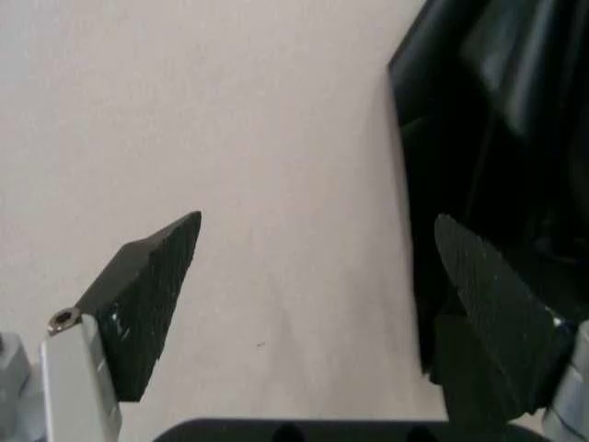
the surface at <396, 154> depth value = 24.6 centimetres.
nearer item, the surface at <259, 389> vs the surface at <232, 146> = The surface at <232, 146>.
depth of the surface at <382, 29> = 21.3 centimetres.
the surface at <393, 319> z distance from camera = 31.1 centimetres.
